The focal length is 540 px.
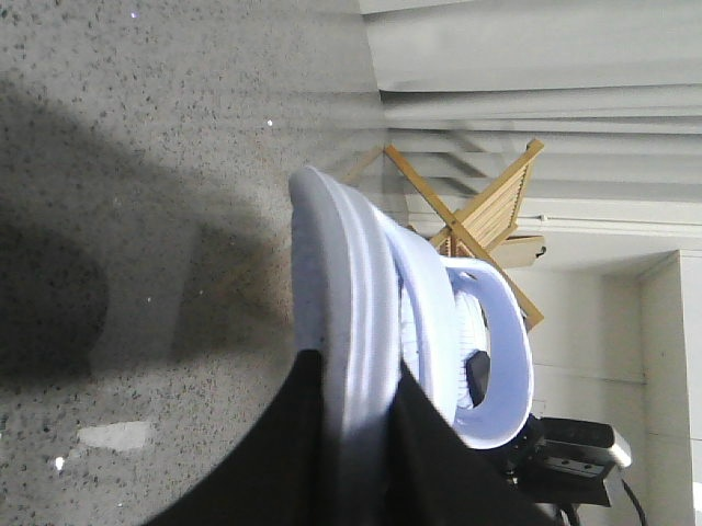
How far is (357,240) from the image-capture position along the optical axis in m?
0.10

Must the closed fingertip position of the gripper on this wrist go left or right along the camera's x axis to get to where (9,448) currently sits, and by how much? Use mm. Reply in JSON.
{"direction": "left", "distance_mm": 119}

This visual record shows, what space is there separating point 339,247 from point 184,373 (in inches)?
9.45

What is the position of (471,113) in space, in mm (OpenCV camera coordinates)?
(221, -237, 1006)

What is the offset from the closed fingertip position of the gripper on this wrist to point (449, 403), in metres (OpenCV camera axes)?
(0.028, 0.014, 0.040)

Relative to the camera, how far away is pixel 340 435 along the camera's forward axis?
8.7cm

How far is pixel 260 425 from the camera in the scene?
0.08 m

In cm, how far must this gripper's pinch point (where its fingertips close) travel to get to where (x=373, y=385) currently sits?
2.7

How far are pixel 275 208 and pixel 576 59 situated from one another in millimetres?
564

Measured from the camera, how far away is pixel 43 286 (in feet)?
0.66

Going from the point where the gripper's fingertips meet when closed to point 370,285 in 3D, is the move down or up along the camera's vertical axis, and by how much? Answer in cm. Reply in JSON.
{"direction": "up", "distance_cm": 2.5}

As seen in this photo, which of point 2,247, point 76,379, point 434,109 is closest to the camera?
point 2,247

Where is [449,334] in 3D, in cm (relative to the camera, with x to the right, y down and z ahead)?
(2.8, 2.7, 15.7)

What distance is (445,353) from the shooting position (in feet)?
0.51

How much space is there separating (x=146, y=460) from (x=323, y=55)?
414mm

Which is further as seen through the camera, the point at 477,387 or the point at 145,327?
the point at 477,387

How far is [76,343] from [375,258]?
0.556ft

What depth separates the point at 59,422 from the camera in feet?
0.70

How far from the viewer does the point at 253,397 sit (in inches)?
16.49

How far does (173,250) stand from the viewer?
0.29 metres

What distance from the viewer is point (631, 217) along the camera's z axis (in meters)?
1.36

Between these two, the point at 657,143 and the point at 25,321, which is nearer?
the point at 25,321

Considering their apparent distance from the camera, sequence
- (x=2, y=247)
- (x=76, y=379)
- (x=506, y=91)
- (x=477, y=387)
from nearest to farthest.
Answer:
(x=2, y=247) → (x=76, y=379) → (x=477, y=387) → (x=506, y=91)

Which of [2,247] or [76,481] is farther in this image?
[76,481]

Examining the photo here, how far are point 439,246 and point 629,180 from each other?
52.8 cm

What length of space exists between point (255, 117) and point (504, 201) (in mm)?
784

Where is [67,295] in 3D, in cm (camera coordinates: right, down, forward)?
(-11.1, 2.1, 21.3)
